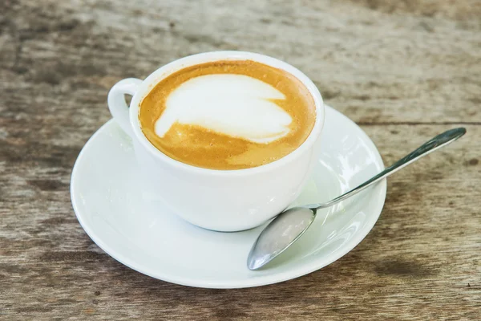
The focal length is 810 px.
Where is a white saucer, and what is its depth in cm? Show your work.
Position in the image: (222, 251)
Opposite edges: (78, 217), (381, 208)
Size in pixels = sqrt((381 - 78)^2 + (217 - 208)^2) = 303 px
Actual size ≈ 14.2 cm
Distance from the camera = focal length * actual size / size in pixels = 810 * 14.2 / 303 = 38.0 cm
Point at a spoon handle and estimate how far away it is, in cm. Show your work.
Position in the image: (401, 163)
Opposite edges: (316, 209), (465, 129)
Size in pixels = sqrt((465 - 316)^2 + (209 - 129)^2) = 169 px
Actual size ≈ 8.2 cm
Distance from the camera = focal length * actual size / size in pixels = 810 * 8.2 / 169 = 39.3 cm
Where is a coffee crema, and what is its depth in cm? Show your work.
Position in the image: (227, 115)
Opposite edges: (139, 118), (315, 111)
Size in pixels = sqrt((315 - 139)^2 + (118 - 111)^2) = 176 px
Actual size ≈ 8.4 cm
Distance from the camera = focal length * actual size / size in pixels = 810 * 8.4 / 176 = 38.7 cm
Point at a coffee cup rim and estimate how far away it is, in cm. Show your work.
Position in the image: (217, 57)
Opposite edges: (131, 103), (323, 111)
Size in pixels = sqrt((323 - 131)^2 + (111 - 103)^2) = 192 px
Actual size ≈ 9.4 cm
Distance from the camera = focal length * actual size / size in pixels = 810 * 9.4 / 192 = 39.7 cm
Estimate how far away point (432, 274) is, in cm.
37.1
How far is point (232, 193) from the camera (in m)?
0.35
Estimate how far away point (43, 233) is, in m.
0.39
